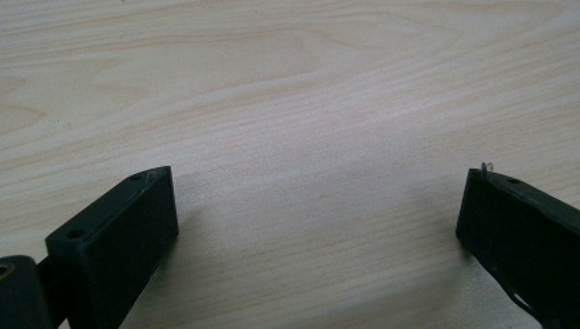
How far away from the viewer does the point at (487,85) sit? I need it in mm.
The depth of the point at (487,85) is 126mm.
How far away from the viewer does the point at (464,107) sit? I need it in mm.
The depth of the point at (464,107) is 121mm.
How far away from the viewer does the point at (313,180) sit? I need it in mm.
The depth of the point at (313,180) is 108mm.
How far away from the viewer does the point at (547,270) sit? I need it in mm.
The depth of the point at (547,270) is 61mm.
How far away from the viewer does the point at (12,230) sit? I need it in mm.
The depth of the point at (12,230) is 101mm.
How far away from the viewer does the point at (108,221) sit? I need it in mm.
The depth of the point at (108,221) is 60mm.
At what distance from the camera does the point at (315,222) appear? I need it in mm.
Relative to the camera, the point at (315,222) sits at a depth of 101mm.
